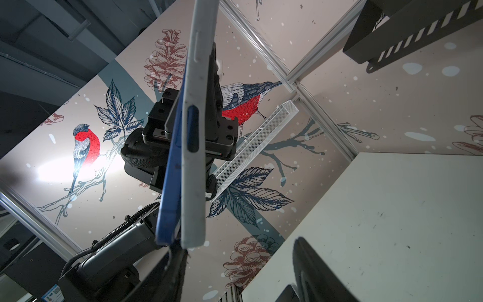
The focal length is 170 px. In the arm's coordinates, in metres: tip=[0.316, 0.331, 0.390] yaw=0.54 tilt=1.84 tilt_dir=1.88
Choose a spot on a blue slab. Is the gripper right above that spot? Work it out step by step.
Blue slab: pixel (170, 183)
Going straight down, the gripper lands: below the image
Error right in the image ≈ 0.001 m
Error up in the image ≈ -0.011 m, after correcting for the viewing angle (in raw pixels, the point is above the landing spot)
Image right, in the arm's axes = (cos(yaw), sin(yaw)) = (cos(0.54), sin(0.54)) = (0.858, 0.514)
Image up, in the arm's axes = (-sin(yaw), cos(yaw)) = (-0.514, 0.858)
Move = error right · image right + error up · image up = 0.001 · (0.858, 0.514) + (-0.011) · (-0.514, 0.858) = (0.007, -0.009) m
New position = tip + move = (0.316, 0.331) + (0.007, -0.009) = (0.323, 0.322) m
Length of the move = √(0.007² + (-0.009)²) = 0.011 m
Lined up (within 0.02 m)? 0.011 < 0.02, so yes
